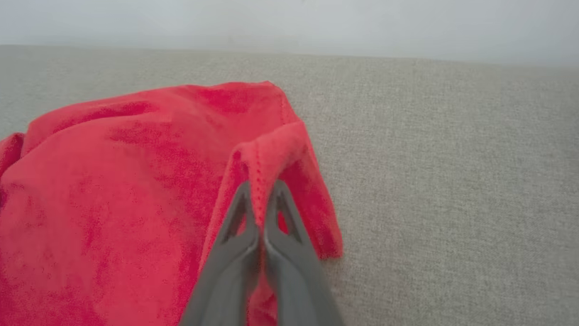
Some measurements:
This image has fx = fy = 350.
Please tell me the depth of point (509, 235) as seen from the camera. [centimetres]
approx. 19.5 cm
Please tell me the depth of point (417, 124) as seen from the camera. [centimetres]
approx. 26.3 cm
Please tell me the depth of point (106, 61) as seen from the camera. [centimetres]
approx. 39.4 cm
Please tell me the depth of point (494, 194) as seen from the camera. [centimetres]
approx. 21.4 cm
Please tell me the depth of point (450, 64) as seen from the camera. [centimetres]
approx. 33.3 cm
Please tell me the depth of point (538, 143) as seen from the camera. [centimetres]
approx. 24.0 cm
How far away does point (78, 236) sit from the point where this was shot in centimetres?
approx. 15.6 cm
